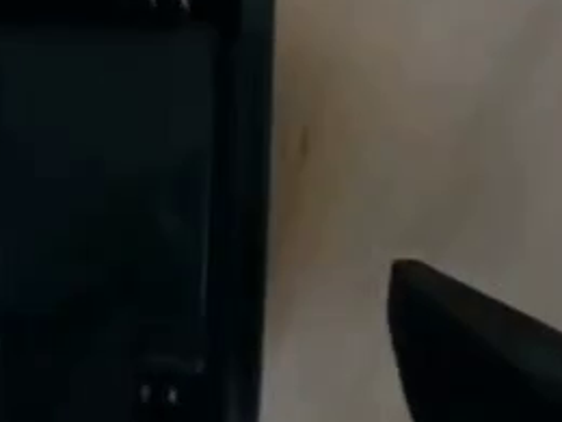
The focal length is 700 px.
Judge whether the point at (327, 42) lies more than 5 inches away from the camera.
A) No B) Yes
B
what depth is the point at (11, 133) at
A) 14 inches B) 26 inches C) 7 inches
C
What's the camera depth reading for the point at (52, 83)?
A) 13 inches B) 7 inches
B
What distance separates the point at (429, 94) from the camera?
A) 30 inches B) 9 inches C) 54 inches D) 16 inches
B
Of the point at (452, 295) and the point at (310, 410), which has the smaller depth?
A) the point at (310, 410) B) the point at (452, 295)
B
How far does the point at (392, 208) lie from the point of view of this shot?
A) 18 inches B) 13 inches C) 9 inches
C
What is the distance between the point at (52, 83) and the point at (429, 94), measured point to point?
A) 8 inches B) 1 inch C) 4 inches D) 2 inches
C
